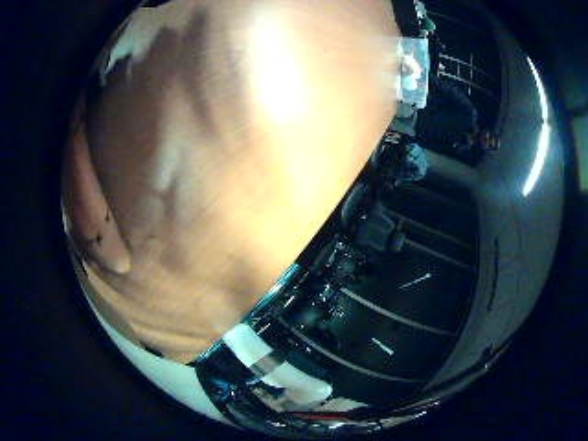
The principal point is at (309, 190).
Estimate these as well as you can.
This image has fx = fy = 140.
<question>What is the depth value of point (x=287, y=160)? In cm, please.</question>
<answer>I'd say 17.4 centimetres.</answer>
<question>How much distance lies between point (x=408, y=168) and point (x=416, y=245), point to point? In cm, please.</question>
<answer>Roughly 171.8 centimetres in a straight line.</answer>
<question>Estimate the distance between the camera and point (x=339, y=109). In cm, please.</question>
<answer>Approximately 22.4 centimetres.</answer>
